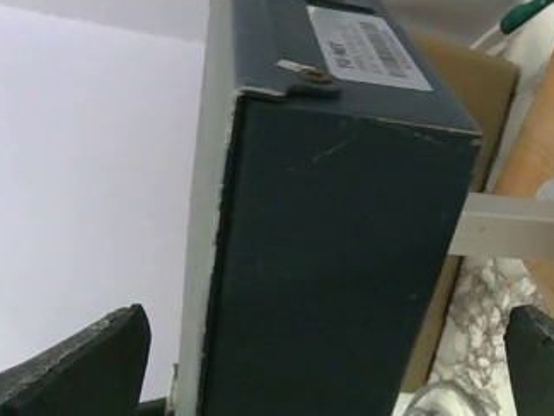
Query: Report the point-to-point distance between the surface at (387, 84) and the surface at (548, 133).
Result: Close to 20.7 in.
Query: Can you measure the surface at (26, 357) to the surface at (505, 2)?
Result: 30.6 in or so.
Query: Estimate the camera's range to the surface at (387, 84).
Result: Around 4.9 in.
